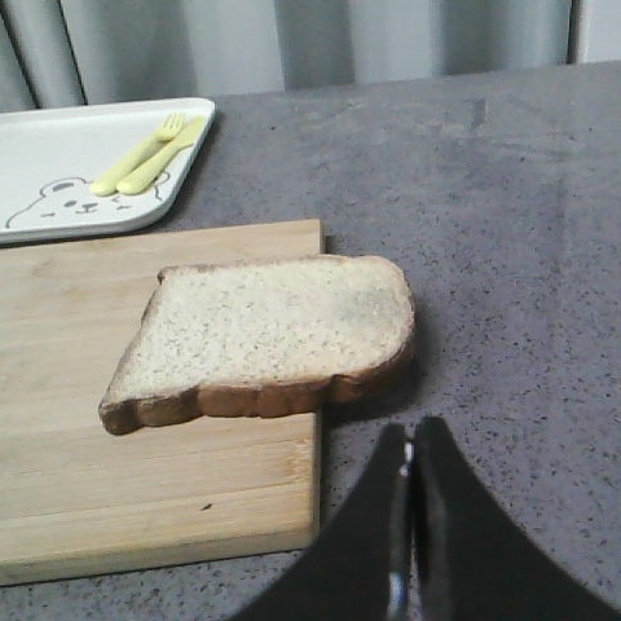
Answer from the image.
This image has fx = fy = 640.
0.17 m: is the bread wider than that? Write 1 for yes and 0 for no.
Answer:
0
Could you estimate how far the bread is from the camera? Give it in meters. Roughly is fine.
Answer:
0.31 m
